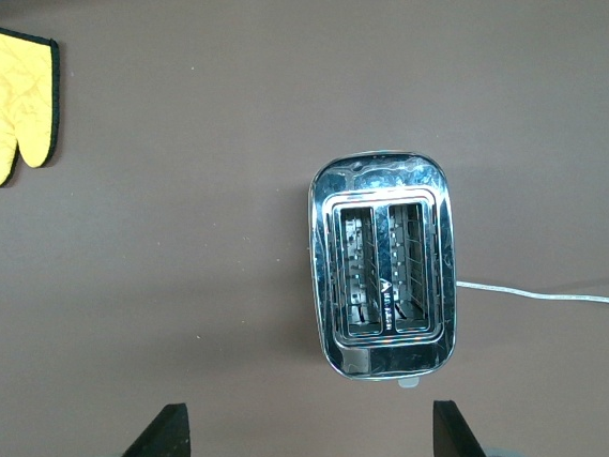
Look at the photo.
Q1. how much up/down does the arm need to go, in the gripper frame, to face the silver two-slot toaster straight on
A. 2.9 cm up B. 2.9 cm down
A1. A

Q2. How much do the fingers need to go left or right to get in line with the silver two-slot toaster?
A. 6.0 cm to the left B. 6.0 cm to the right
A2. B

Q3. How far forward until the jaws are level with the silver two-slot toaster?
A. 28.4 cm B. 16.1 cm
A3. A

